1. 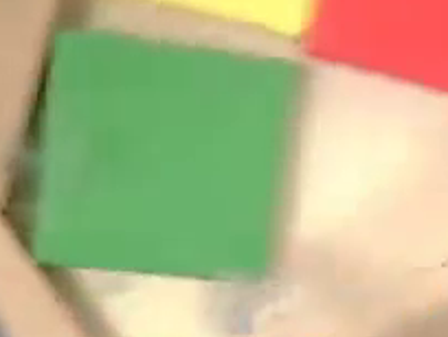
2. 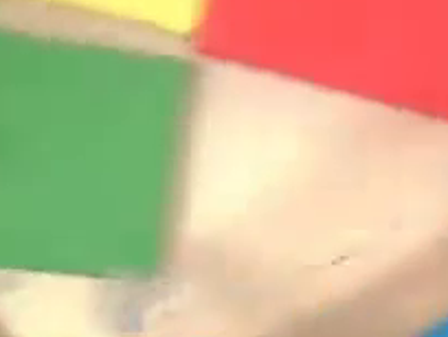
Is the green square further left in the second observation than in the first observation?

yes

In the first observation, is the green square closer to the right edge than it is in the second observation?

yes

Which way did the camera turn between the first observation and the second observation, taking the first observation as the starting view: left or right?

right

